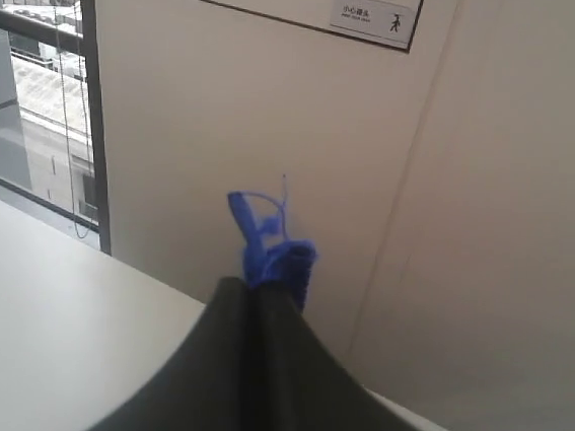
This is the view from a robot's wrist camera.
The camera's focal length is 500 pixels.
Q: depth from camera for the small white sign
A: 89.6 cm
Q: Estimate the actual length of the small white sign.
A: 14.9 cm
